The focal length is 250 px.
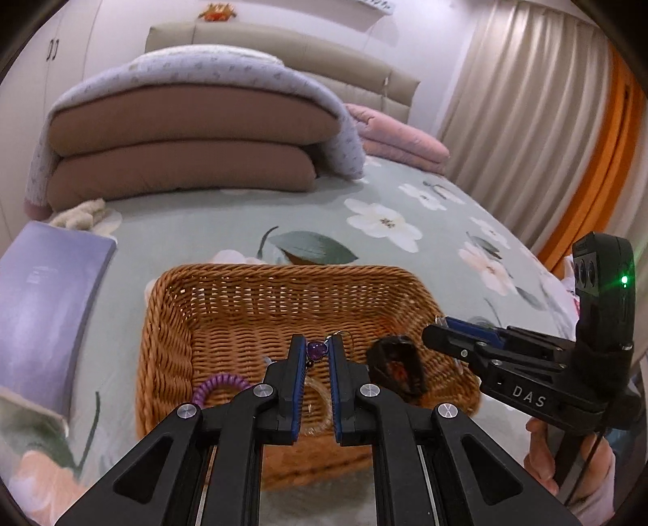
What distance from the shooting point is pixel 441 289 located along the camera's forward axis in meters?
0.409

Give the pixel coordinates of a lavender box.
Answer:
[45, 308]

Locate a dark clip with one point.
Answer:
(399, 370)

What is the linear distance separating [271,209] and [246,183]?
0.301 feet

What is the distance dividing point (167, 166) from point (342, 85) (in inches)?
57.88

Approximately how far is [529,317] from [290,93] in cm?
74.2

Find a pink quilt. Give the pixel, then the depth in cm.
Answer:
(401, 142), 110.3 cm

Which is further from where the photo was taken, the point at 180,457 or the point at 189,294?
the point at 189,294

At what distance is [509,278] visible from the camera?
1.813 ft

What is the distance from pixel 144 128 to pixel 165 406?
1.462ft

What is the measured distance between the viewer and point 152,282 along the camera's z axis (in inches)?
10.24

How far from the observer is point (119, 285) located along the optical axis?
23.9 cm

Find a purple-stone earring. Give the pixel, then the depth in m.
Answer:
(317, 349), 0.120 m

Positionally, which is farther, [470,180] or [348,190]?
[470,180]

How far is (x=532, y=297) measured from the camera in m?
0.526

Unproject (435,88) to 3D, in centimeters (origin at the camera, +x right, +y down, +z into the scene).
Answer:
(105.0, -169.7, 159.7)

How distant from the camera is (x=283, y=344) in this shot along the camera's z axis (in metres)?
0.240

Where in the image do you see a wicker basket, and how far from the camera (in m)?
(243, 308), 0.244 m

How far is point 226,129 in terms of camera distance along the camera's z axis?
0.393m

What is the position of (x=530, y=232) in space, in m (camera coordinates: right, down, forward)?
(1.437, -0.299, 1.231)

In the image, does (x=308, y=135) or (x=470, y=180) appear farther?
(x=470, y=180)

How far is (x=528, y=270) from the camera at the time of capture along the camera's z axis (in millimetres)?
673
